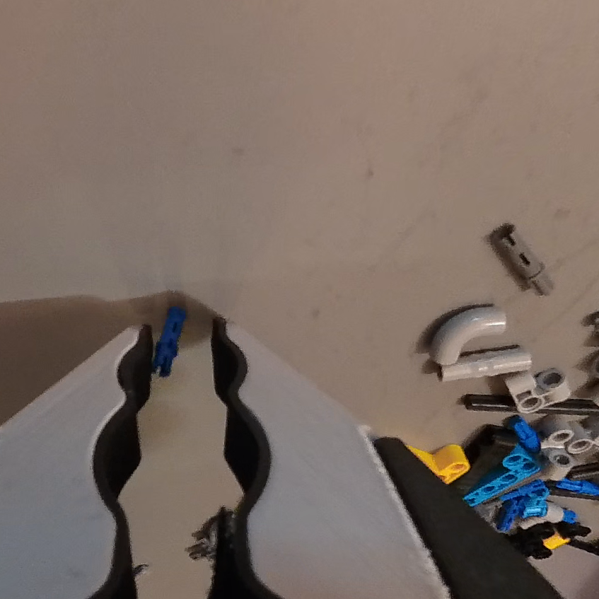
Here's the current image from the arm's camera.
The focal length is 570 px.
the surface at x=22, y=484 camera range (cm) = 7.6
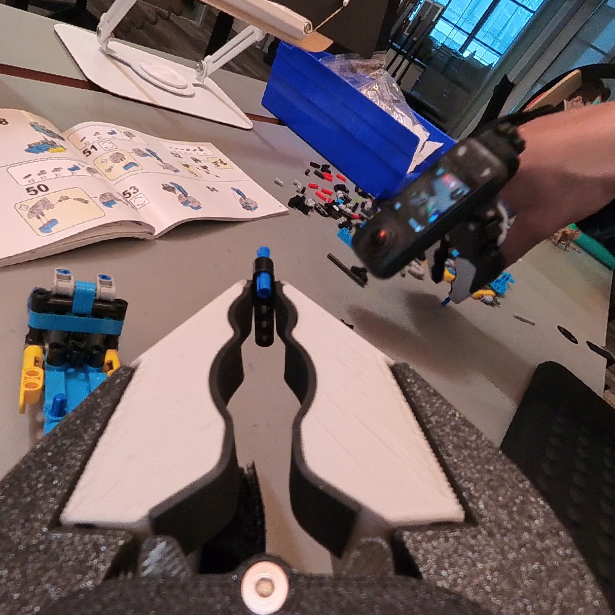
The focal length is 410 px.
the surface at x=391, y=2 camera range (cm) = 156.1
